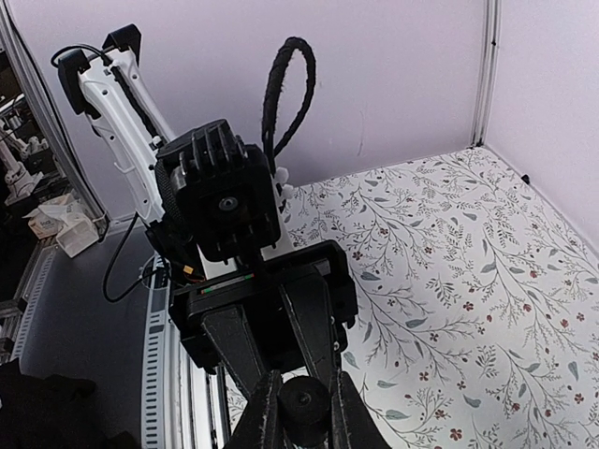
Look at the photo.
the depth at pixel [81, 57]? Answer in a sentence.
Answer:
Looking through the camera, pixel [81, 57] is about 235 mm away.
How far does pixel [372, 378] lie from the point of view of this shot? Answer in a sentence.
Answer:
Seen from the camera, pixel [372, 378] lies at a depth of 384 mm.
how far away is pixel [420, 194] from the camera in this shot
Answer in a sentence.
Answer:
The photo places pixel [420, 194] at a depth of 637 mm.
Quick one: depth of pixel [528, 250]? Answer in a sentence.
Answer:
Seen from the camera, pixel [528, 250] lies at a depth of 483 mm.
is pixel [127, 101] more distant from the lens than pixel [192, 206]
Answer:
yes
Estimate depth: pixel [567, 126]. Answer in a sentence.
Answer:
Pixel [567, 126] has a depth from the camera of 473 mm.
